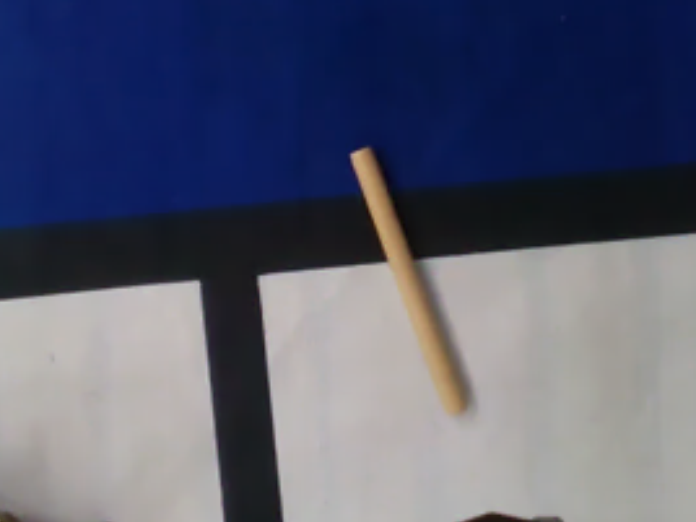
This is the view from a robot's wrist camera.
Work out how far the thin wooden stick at x=406, y=276 is from the camera's viewpoint.
A. 422 mm B. 865 mm C. 1772 mm
Answer: A
Determine whether the surface at x=562, y=112 is positioned at a distance of less than 200 mm from the camera.
A. Yes B. No
Answer: B
Tell me the distance between the camera and the surface at x=214, y=188.
A. 420 mm B. 137 mm C. 240 mm
Answer: A
Where along the depth axis is the surface at x=235, y=58, counting from the camera?
A. 419 mm B. 613 mm
Answer: A
Checking: how far is the surface at x=351, y=136 from my camera right now?
A. 225 mm B. 422 mm
Answer: B
Please report the distance between the lens and the surface at x=312, y=328.
A. 424 mm B. 197 mm
Answer: A
The surface at x=50, y=146 — depth?
A. 417 mm B. 217 mm C. 799 mm
Answer: A
Could you work out the distance between the surface at x=50, y=146 and the thin wooden stick at x=406, y=276?
A. 87 mm B. 212 mm C. 136 mm
Answer: C
